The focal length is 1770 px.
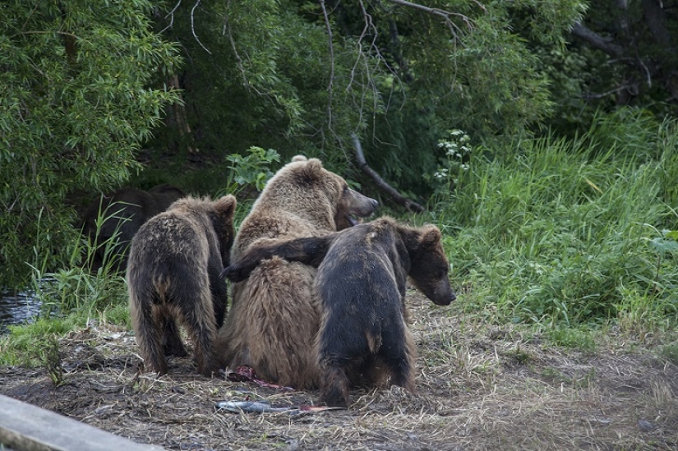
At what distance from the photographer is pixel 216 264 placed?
11.6m

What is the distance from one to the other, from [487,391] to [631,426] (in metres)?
1.60

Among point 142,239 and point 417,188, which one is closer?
point 142,239

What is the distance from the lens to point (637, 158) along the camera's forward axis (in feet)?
71.3

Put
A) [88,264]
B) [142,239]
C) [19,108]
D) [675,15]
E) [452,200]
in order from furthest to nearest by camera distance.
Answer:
1. [675,15]
2. [452,200]
3. [88,264]
4. [19,108]
5. [142,239]

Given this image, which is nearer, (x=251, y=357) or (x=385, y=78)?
(x=251, y=357)

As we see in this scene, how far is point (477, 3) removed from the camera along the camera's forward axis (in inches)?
751

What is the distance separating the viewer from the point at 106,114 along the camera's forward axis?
15.0 metres

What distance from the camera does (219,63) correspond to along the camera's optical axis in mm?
19594

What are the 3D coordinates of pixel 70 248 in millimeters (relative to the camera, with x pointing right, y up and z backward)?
(-2393, -205, -15734)

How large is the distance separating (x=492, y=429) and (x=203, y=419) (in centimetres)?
151

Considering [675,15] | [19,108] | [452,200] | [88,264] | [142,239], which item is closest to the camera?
[142,239]

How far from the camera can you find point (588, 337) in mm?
13281

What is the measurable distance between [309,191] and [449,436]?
13.4 feet

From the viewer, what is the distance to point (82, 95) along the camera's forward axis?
48.1 feet

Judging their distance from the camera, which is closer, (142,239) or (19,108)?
(142,239)

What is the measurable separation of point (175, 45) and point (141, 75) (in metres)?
4.18

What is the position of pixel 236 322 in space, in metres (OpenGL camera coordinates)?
(-0.65, -0.61, -11.12)

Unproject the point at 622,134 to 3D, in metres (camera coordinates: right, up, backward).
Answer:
(3.69, 1.19, -23.02)

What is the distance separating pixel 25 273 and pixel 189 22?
4.54 m

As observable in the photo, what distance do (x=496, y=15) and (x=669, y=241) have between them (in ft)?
19.3

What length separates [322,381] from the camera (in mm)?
10070

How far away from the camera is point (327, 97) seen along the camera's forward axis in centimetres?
2012
